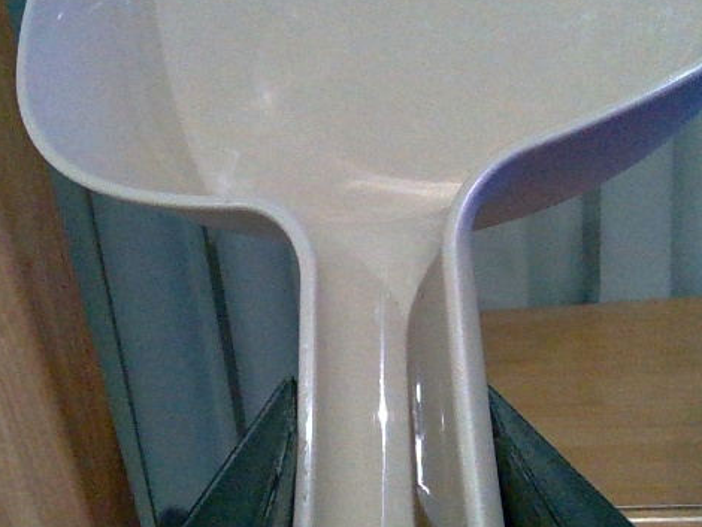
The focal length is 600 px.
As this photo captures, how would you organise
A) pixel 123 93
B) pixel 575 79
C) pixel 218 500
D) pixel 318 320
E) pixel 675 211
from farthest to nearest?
pixel 675 211 > pixel 123 93 > pixel 575 79 > pixel 318 320 > pixel 218 500

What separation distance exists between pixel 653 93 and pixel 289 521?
0.081 metres

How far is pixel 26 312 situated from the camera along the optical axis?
0.363m

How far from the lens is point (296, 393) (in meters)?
0.091

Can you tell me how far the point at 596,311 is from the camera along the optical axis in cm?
79.4

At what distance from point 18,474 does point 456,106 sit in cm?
39.1

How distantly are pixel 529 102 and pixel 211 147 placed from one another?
10.6 cm

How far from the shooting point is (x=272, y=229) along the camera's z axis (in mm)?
110

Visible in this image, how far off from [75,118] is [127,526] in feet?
1.236

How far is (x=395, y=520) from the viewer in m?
0.085

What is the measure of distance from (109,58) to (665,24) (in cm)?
18.0

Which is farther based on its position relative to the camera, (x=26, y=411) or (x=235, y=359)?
(x=235, y=359)

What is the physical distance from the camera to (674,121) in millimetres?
105

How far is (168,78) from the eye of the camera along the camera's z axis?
0.222 meters

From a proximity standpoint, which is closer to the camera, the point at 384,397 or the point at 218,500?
the point at 218,500

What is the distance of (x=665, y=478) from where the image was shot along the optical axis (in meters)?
0.460

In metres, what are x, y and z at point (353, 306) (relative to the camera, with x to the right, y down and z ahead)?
(0.000, 0.007, 0.102)

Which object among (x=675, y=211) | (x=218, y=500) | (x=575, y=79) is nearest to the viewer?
(x=218, y=500)

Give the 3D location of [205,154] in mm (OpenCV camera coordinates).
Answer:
(-51, -38, 207)

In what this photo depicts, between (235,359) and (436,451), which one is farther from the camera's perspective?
(235,359)

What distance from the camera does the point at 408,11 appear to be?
0.644 feet

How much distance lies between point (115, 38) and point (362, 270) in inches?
6.61

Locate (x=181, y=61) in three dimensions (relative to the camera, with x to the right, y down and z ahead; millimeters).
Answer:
(-64, -76, 223)
